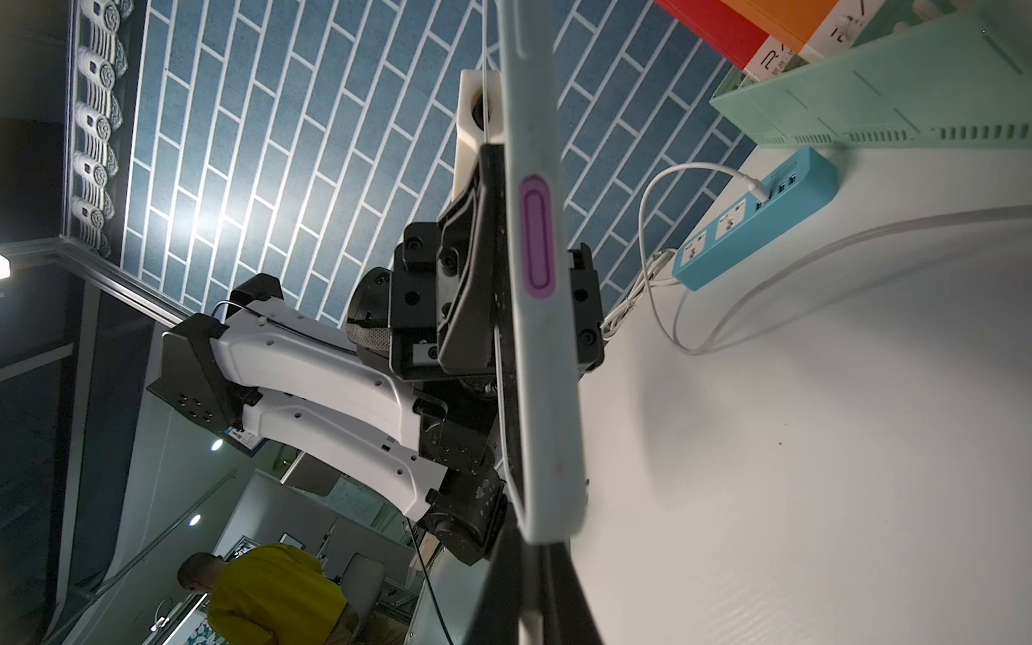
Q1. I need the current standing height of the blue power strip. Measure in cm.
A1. 3.1 centimeters

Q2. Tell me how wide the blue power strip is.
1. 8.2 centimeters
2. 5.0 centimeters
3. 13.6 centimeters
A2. 2. 5.0 centimeters

